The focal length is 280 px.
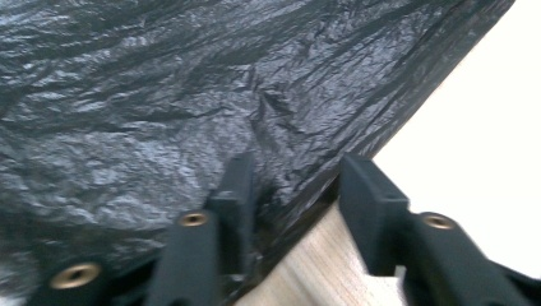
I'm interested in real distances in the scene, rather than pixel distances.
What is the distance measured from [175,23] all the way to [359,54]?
0.10 meters

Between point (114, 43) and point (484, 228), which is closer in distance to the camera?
point (484, 228)

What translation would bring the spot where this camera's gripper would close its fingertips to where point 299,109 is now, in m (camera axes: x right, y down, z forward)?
(0.003, -0.024, -0.001)

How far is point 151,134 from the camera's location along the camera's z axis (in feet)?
0.34

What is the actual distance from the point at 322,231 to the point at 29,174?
0.393 feet

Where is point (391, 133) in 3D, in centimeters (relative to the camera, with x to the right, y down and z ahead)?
(5.2, -0.8, 11.9)

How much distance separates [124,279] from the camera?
0.197 feet

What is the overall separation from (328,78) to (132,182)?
0.298ft

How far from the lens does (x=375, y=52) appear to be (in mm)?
136

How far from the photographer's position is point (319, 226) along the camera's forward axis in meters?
0.10

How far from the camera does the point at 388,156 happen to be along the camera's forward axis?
4.22 inches

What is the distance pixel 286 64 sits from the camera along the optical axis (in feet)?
0.44

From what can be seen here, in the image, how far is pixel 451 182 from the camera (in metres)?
0.12

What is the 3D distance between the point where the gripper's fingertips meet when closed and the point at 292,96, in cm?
3.0

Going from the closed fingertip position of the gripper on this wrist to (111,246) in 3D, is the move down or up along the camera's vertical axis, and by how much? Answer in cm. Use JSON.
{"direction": "down", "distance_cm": 2.3}

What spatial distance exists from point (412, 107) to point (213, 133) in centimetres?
9.3

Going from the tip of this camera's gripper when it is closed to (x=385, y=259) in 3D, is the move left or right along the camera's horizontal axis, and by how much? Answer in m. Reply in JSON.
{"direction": "right", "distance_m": 0.021}

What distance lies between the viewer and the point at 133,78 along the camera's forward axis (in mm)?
136

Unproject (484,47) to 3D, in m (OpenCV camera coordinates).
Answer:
(0.114, -0.056, 0.147)

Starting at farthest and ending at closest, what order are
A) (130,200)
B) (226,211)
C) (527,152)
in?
1. (527,152)
2. (130,200)
3. (226,211)

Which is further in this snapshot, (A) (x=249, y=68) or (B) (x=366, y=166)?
(A) (x=249, y=68)

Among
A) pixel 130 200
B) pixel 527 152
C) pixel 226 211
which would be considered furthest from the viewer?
pixel 527 152

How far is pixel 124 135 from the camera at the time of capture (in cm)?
10.4

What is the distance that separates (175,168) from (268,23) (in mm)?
100

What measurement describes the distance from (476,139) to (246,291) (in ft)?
0.38

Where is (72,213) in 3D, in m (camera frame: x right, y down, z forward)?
(-0.071, 0.022, 0.099)

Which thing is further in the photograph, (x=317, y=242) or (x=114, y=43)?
(x=114, y=43)
